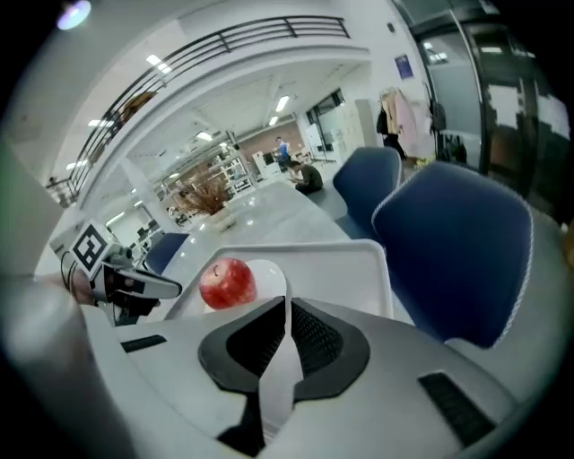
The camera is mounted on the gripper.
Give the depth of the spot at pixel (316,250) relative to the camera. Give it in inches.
9.8 inches

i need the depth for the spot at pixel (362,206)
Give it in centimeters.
55.5 centimeters

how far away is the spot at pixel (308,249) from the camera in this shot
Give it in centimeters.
25.5 centimeters

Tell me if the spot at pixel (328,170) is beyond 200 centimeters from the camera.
yes

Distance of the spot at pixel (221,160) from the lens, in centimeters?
233.7 centimeters

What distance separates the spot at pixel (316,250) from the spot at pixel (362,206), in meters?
0.441 meters

